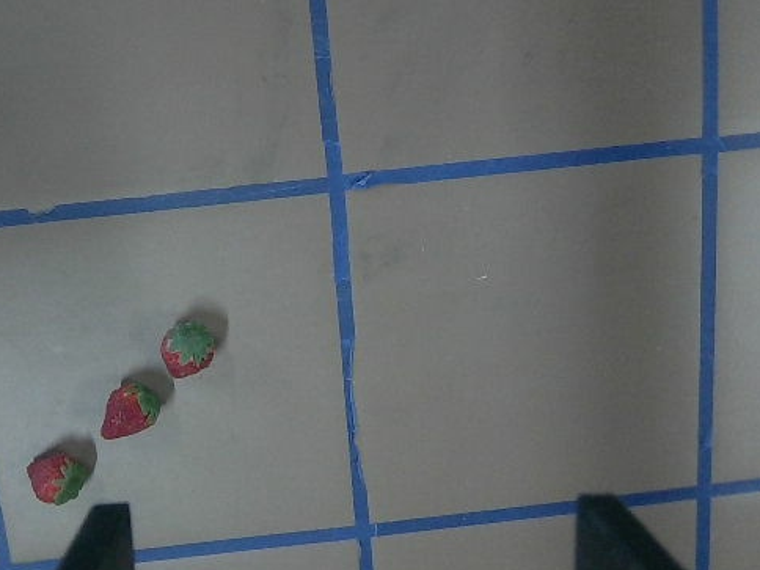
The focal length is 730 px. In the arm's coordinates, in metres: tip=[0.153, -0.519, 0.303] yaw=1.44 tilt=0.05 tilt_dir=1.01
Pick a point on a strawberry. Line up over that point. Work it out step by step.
Strawberry: at (186, 349)
Going straight down, the gripper lands at: (297, 287)
Gap right in the picture ≈ -0.070 m
Gap up in the picture ≈ -0.033 m
Picture right, in the arm's axes = (cos(yaw), sin(yaw)) = (cos(1.44), sin(1.44)) = (0.130, 0.991)
Picture up, in the arm's axes = (-sin(yaw), cos(yaw)) = (-0.991, 0.130)
Move = gap right × picture right + gap up × picture up = -0.070 × (0.130, 0.991) + (-0.033) × (-0.991, 0.130) = (0.024, -0.074) m
Goal = tip + move = (0.153, -0.519) + (0.024, -0.074) = (0.177, -0.593) m
Length of the move = √(0.024² + (-0.074)²) = 0.078 m
Already lined up (within 0.02 m)? 0.078 ≥ 0.02, so no
